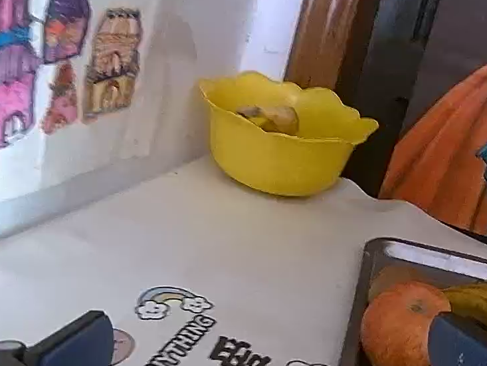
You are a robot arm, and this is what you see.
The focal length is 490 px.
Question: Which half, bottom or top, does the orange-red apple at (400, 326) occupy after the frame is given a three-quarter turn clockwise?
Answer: top

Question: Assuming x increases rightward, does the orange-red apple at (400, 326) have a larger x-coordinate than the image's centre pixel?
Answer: yes

